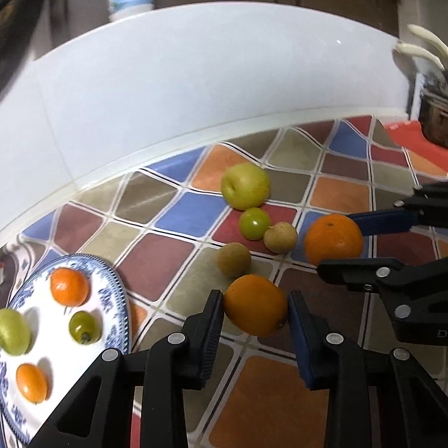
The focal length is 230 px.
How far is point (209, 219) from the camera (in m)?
0.234
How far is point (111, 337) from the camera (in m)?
0.134
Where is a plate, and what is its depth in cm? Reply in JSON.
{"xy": [117, 294], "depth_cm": 15.9}
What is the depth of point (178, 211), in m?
0.250
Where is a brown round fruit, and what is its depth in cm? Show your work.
Location: (234, 259)
Endpoints: (217, 267), (250, 253)
Span in pixels = √((250 − 217)² + (267 − 253)²) = 36 px
True span ≈ 2.7 cm
Depth = focal length × true span ÷ span in pixels = 230 × 2.7 ÷ 36 = 17.2 cm
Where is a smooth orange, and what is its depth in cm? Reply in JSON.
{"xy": [256, 305], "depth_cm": 10.5}
